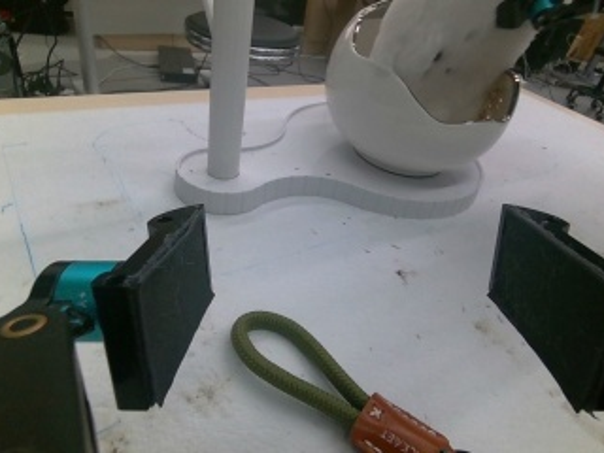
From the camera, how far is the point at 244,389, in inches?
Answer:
6.5 inches
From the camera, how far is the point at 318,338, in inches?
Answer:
7.5 inches
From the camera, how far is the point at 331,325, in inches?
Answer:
7.8 inches
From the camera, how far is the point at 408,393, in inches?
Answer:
6.9 inches
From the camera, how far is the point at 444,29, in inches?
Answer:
9.0 inches
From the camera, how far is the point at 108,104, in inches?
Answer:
13.5 inches
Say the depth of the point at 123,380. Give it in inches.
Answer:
2.9 inches
